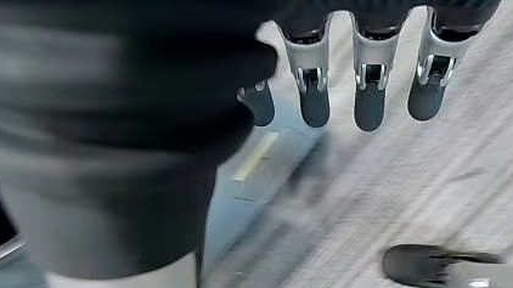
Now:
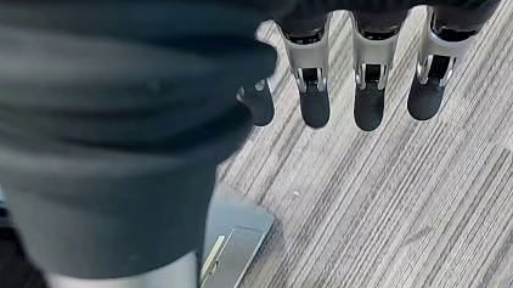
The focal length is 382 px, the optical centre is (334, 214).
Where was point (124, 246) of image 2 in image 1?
on the gripper
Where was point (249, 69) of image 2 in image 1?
on the gripper
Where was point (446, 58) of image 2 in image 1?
on the gripper
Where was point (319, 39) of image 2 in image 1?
on the gripper
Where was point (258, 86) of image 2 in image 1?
on the gripper
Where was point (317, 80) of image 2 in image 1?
on the gripper
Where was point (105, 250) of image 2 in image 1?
on the gripper
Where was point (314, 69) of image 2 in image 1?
on the gripper
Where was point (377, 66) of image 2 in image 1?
on the gripper
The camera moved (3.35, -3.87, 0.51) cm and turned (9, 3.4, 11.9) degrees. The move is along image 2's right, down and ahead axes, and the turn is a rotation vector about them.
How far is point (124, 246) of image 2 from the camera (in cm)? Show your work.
Same point in image 1: it moves with the camera, so can't triangulate
Depth by eye ≈ 5.8 cm
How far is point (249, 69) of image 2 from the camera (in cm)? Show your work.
Same point in image 1: it moves with the camera, so can't triangulate
Depth by eye ≈ 6.2 cm
